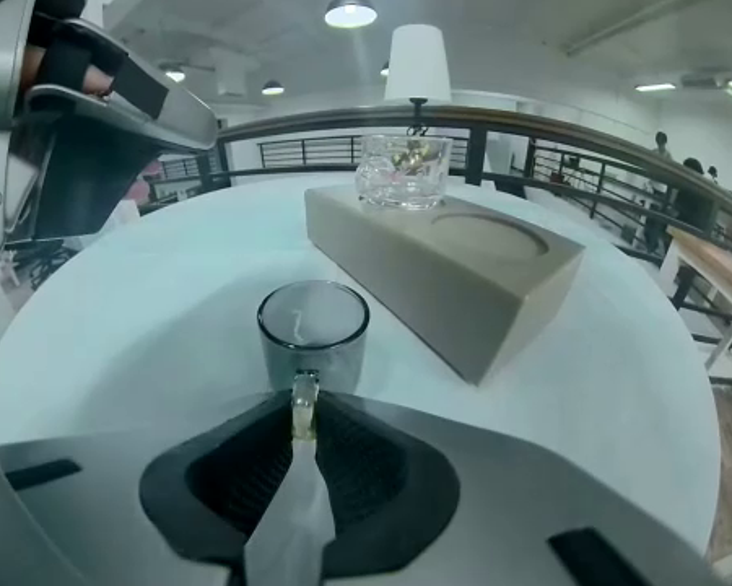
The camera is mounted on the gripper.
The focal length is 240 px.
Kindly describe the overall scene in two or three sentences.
A wide-angle view from a gripper shows a round, pale table holding a tinted glass mug and a beige block with a clear glass vessel on top. A lamp with a pale shade rises behind the vessel. Beyond the table are dark railings, overhead lights and a few people in the background of a large indoor space.
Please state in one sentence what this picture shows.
The picture shows a gripper positioned at the handle of a grey glass mug on a round table, with a beige block and a clear glass vessel behind it.
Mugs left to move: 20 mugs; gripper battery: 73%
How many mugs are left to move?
There are 20 mugs left to move.
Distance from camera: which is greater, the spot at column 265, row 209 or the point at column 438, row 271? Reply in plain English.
Looking at the spot at column 265, row 209 and the point at column 438, row 271, the one further back is the spot at column 265, row 209.
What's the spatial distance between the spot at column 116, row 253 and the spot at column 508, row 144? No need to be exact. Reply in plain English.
The 3D distance between the spot at column 116, row 253 and the spot at column 508, row 144 comes to 608cm.
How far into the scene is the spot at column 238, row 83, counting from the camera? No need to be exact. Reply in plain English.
The camera is separated from the spot at column 238, row 83 by 315cm.
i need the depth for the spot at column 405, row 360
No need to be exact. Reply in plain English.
The spot at column 405, row 360 sits 15cm from the camera.
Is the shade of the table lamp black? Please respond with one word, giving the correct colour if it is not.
White.
